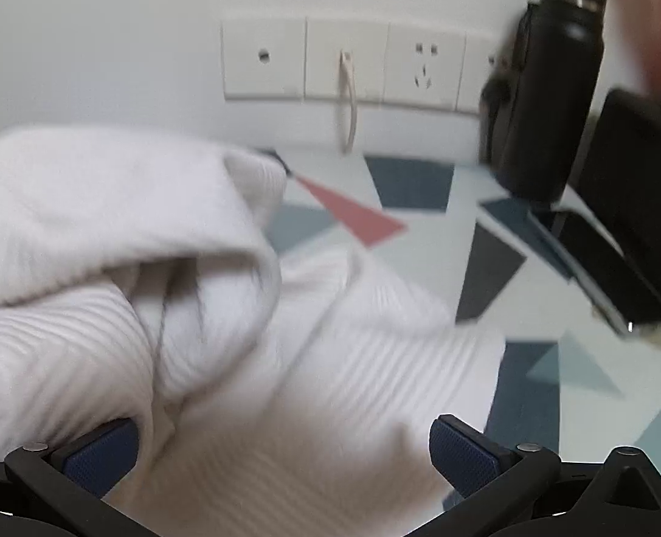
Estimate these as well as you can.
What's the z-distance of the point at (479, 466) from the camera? Looks like 9.5 centimeters.
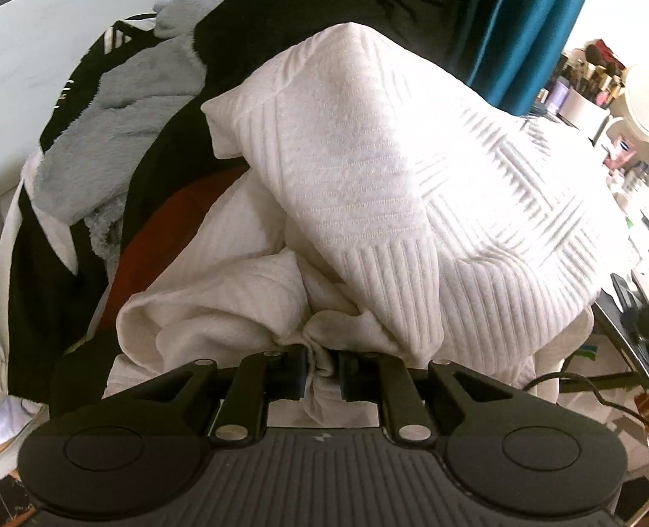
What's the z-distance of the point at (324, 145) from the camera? Looks like 10.3 centimeters.
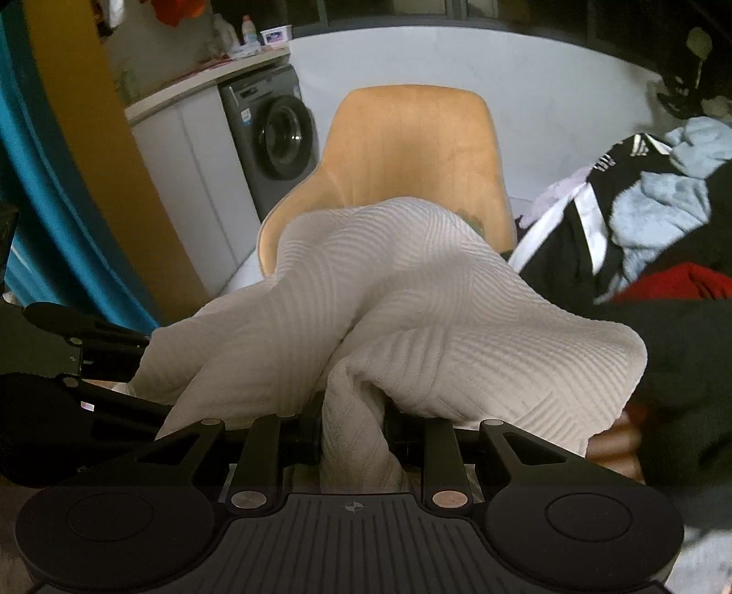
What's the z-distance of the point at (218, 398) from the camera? Looks like 10.0 centimeters.
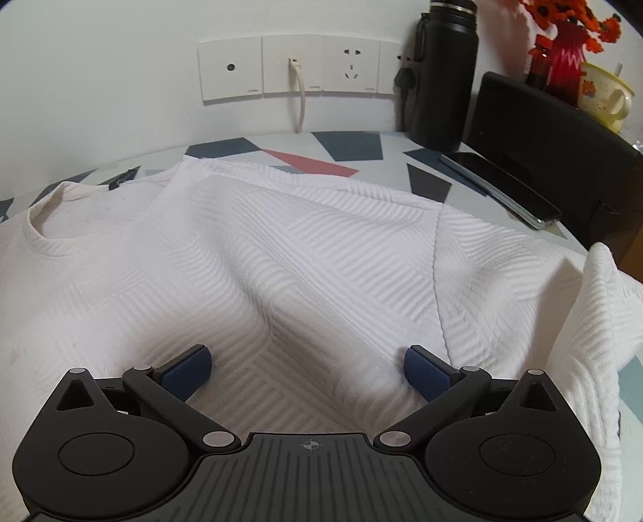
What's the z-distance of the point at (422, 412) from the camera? Looks like 6.6 centimeters.
